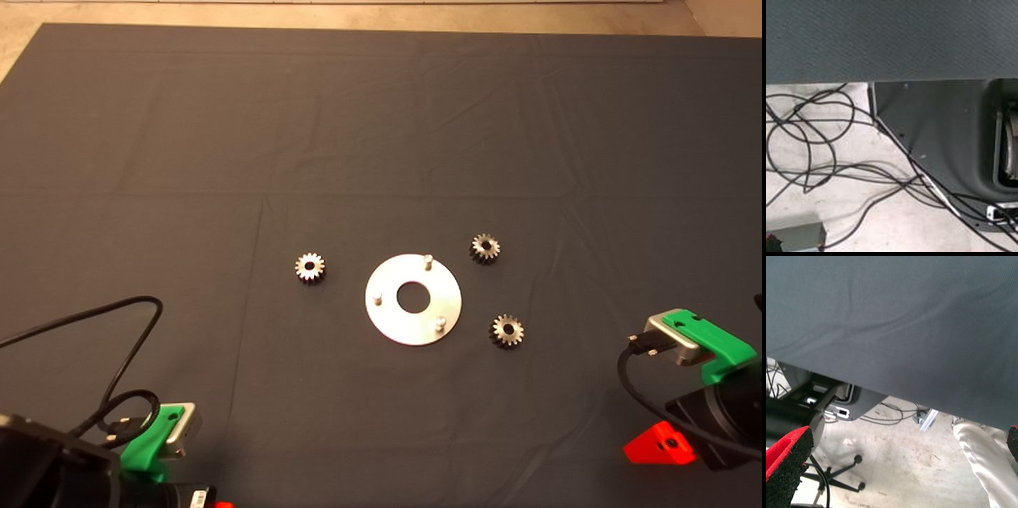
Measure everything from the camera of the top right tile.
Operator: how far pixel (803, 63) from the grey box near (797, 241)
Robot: 122.7 cm
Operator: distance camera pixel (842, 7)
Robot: 13.0 cm
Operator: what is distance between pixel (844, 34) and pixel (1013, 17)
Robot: 4.7 cm
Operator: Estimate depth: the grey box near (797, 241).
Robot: 129.9 cm
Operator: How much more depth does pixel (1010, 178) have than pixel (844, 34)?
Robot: 65.7 cm
